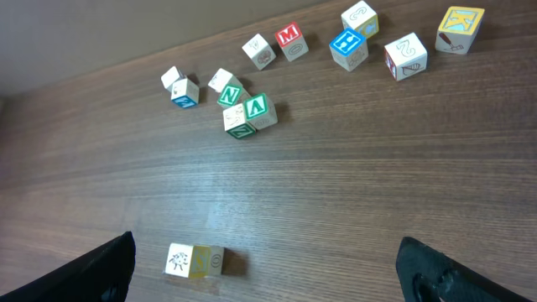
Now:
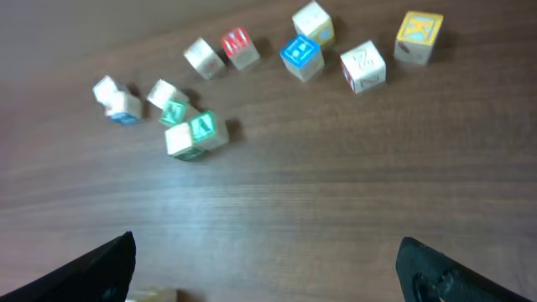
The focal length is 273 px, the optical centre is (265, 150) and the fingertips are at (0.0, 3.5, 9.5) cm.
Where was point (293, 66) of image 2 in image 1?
[340, 56]
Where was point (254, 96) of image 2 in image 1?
[302, 83]
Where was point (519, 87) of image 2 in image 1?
out of view
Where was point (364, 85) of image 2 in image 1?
[406, 73]
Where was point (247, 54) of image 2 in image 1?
[298, 46]
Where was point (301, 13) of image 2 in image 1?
[350, 11]
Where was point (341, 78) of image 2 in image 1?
[383, 67]
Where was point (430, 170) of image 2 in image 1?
[466, 148]
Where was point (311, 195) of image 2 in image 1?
[352, 168]
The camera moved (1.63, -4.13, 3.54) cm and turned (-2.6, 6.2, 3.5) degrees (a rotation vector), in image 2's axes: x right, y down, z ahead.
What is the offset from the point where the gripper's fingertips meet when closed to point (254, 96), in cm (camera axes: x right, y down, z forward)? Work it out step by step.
Same point in image 1: (302, 83)
Lens distortion: small
Without the rotation = (302, 83) rotated by (2.6, -6.2, -3.5) degrees = (268, 69)
Disparity in y = 69 − 96 = -27 px
Pixels from centre = 69 − 150 = -81 px
Depth = (focal length × move down − pixels from centre × move ahead) ÷ disparity = (273 × (-4.13) − (-81) × 3.54) ÷ (-27) = (-1127.49 − (-286.74)) ÷ (-27) = -840.75 ÷ (-27) = 31.1 cm
Right of the camera = (x − centre x) × depth ÷ focal length = (254 − 265) × 31.1 ÷ 273 = -1.3 cm
Down from the camera = (y − centre y) × depth ÷ focal length = (96 − 150) × 31.1 ÷ 273 = -6.2 cm
From the fingertips = (right, down, depth) − fingertips = (-1.3, -6.2, 31.1) − (0.0, 3.5, 9.5) = (-1.3, -9.7, 21.6) cm
Would the fingertips close on that exact spot? no
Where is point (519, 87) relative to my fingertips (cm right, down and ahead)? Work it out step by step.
Same point in image 1: out of view, so can't triangulate
Estimated depth ≈ 22.5 cm
Right of the camera ≈ 21.2 cm
Down from the camera ≈ -5.2 cm
From the fingertips = (right, down, depth) − fingertips = (21.2, -5.2, 22.5) − (0.0, 3.5, 9.5) = (21.2, -8.7, 13.0) cm
Would the fingertips close on that exact spot? no
